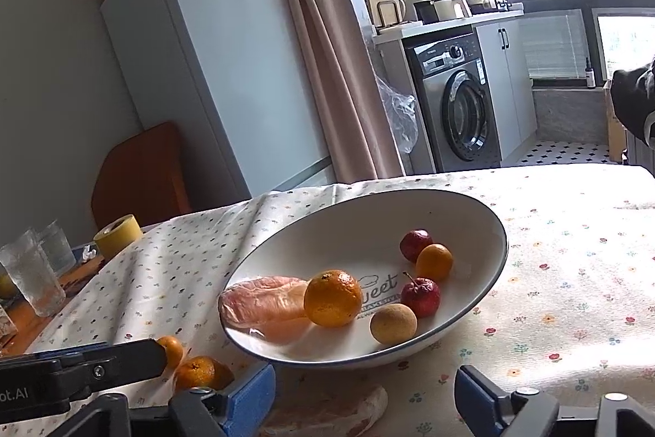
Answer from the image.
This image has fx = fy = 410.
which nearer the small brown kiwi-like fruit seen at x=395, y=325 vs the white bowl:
The small brown kiwi-like fruit.
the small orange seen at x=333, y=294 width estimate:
39 mm.
